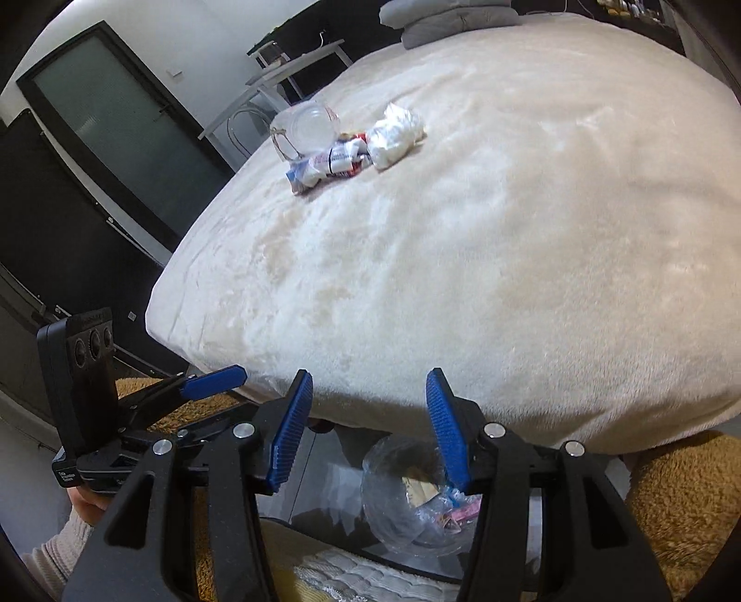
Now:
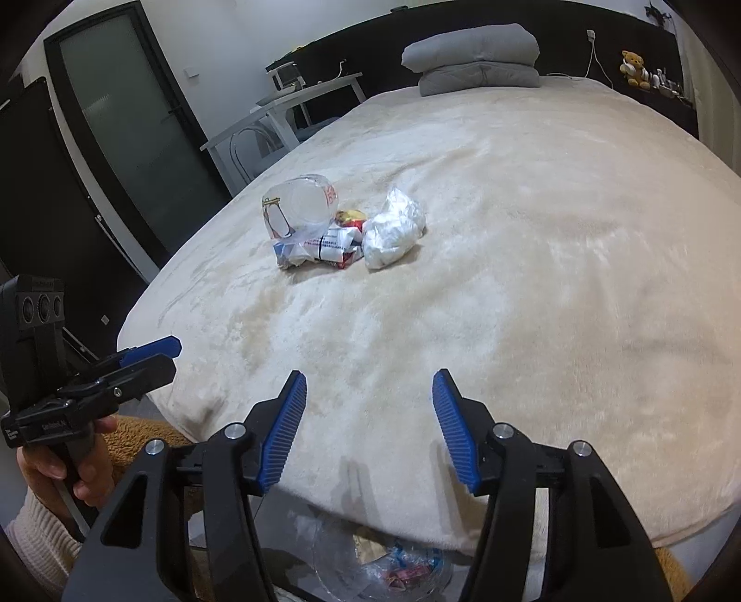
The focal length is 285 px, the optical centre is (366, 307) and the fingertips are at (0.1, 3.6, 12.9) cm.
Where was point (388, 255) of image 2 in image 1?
[393, 151]
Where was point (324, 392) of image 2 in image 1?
[350, 276]
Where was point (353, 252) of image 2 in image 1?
[361, 160]
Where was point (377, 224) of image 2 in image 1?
[378, 128]
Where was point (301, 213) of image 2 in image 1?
[307, 142]
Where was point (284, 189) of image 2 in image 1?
[288, 120]
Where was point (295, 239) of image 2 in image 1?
[306, 160]
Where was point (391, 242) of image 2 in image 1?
[393, 139]
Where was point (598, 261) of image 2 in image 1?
[589, 128]
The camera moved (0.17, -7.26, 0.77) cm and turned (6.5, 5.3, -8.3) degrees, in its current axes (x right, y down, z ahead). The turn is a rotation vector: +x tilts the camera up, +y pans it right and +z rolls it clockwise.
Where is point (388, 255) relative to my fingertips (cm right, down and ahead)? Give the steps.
Same point in image 1: (393, 151)
Lens distortion: too large to triangulate
Estimated depth ≈ 25.9 cm
Right of the camera = (x − centre x) × depth ÷ focal length = (388 − 366) × 25.9 ÷ 285 = 2.0 cm
Down from the camera = (y − centre y) × depth ÷ focal length = (255 − 307) × 25.9 ÷ 285 = -4.7 cm
Offset = (right, down, depth) − fingertips = (2.0, -4.7, 25.9) − (0.1, 3.6, 12.9) = (1.9, -8.3, 13.0) cm
Between the fingers? no
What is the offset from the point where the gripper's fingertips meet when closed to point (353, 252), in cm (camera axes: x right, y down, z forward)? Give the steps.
Same point in image 1: (361, 160)
Lens distortion: too large to triangulate
Estimated depth ≈ 29.0 cm
Right of the camera = (x − centre x) × depth ÷ focal length = (353 − 366) × 29.0 ÷ 285 = -1.3 cm
Down from the camera = (y − centre y) × depth ÷ focal length = (252 − 307) × 29.0 ÷ 285 = -5.6 cm
Offset = (right, down, depth) − fingertips = (-1.3, -5.6, 29.0) − (0.1, 3.6, 12.9) = (-1.4, -9.2, 16.1) cm
Between the fingers? no
